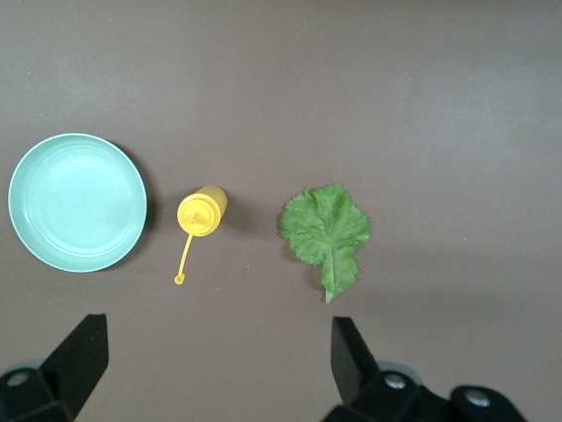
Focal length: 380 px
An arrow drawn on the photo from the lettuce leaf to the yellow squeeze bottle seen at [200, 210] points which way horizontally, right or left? left
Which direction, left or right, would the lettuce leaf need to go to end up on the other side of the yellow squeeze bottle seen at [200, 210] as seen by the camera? left
